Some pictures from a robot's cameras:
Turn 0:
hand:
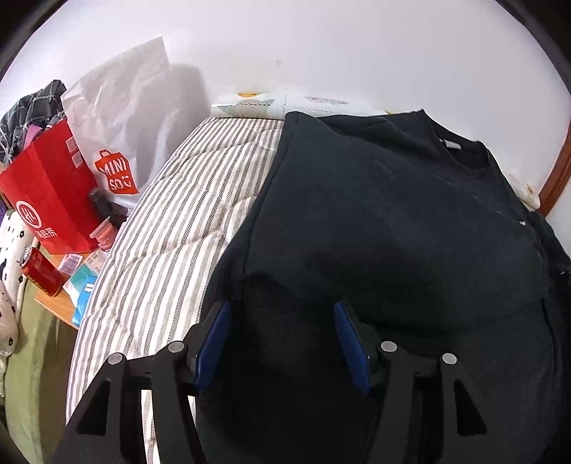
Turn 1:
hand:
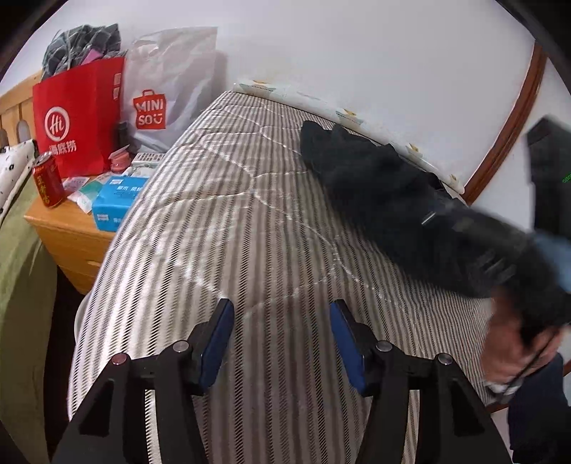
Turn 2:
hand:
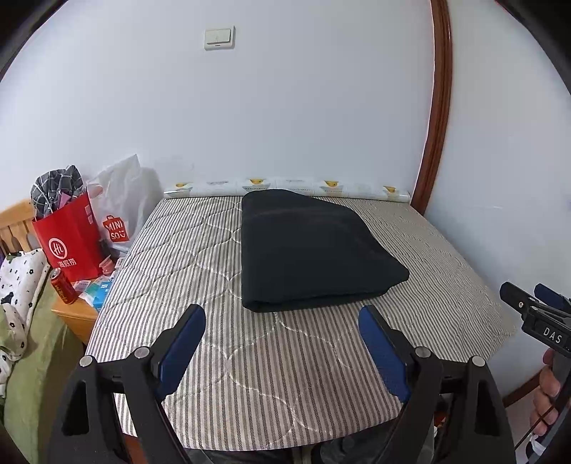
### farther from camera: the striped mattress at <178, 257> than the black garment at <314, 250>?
Yes

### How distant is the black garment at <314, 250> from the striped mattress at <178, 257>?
28.1 cm

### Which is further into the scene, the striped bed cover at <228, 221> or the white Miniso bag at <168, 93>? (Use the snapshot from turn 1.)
The white Miniso bag

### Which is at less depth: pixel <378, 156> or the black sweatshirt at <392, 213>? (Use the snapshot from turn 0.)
The black sweatshirt at <392, 213>

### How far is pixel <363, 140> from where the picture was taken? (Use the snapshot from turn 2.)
66.1 cm

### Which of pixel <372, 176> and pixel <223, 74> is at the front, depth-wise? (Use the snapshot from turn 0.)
Pixel <372, 176>

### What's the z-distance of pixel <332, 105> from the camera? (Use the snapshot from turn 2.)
57.9 cm

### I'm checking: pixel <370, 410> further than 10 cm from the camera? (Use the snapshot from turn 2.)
Yes

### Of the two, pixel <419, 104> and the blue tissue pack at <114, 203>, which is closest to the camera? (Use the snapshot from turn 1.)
The blue tissue pack at <114, 203>

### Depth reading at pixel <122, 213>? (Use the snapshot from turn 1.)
27.1 cm

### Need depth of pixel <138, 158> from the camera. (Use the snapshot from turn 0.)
27.8 cm

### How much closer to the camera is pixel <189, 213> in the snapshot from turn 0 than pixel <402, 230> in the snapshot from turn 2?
41.6 cm

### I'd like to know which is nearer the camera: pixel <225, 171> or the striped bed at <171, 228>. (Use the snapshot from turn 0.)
The striped bed at <171, 228>

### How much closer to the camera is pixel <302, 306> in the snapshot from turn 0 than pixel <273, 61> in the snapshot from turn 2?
35.0 cm

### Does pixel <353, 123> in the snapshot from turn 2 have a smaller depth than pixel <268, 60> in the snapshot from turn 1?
No

